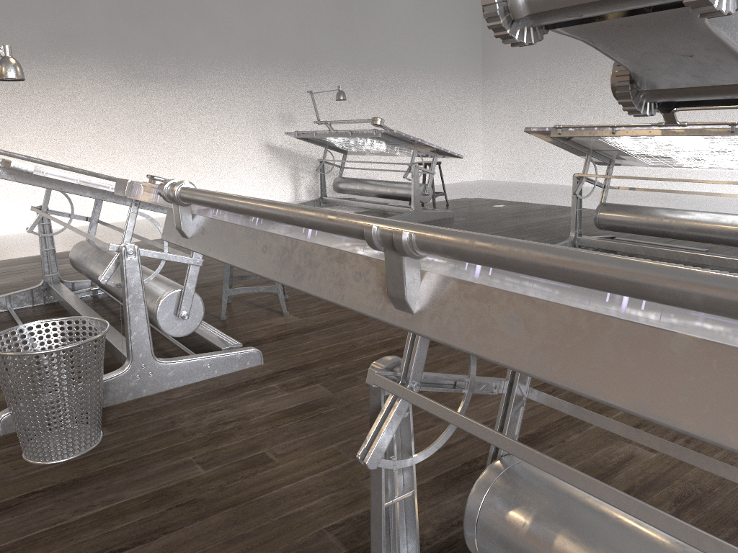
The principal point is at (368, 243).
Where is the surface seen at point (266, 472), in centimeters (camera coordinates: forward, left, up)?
(184, 30, -66)

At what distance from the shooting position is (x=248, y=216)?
1.94 ft

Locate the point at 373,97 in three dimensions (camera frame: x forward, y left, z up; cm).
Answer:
(899, -7, 205)

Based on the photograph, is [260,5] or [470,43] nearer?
[260,5]

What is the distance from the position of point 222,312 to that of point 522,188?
646cm

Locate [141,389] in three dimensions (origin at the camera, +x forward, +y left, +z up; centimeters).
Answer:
(238, 85, -55)

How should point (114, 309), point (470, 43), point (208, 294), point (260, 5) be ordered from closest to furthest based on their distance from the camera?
point (114, 309)
point (208, 294)
point (260, 5)
point (470, 43)

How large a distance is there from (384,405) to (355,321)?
218cm

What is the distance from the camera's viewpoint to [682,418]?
26 centimetres

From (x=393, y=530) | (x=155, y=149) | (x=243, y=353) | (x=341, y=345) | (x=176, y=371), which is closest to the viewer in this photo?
(x=393, y=530)

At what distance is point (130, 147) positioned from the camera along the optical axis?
712 centimetres

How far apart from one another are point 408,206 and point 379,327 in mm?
3913

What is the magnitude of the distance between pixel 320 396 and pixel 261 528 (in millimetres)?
781

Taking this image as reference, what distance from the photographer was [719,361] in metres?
0.25

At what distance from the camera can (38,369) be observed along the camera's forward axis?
2719 millimetres

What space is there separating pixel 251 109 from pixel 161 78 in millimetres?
1159

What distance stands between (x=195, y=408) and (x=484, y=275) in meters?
2.12

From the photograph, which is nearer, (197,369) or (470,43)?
(197,369)

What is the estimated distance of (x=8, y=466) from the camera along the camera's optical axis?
1.93m

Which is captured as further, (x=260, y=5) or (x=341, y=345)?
(x=260, y=5)

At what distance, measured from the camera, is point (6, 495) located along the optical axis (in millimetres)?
1768

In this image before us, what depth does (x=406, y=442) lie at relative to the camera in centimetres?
113

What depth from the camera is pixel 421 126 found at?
9574 mm
